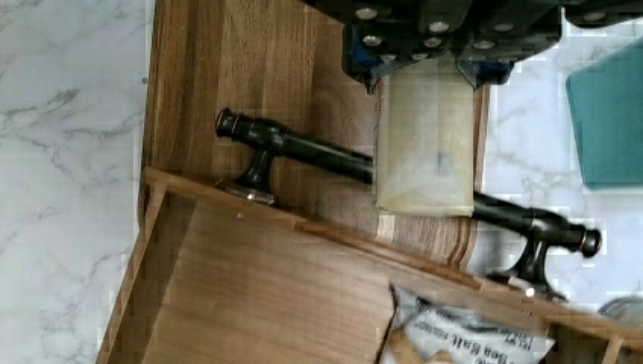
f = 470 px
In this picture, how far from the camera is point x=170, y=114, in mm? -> 438 mm
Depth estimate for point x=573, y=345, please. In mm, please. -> 359 mm
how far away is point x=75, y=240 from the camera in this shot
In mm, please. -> 452 mm
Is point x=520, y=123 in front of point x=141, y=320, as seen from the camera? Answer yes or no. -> No
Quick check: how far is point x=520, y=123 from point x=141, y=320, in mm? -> 379 mm
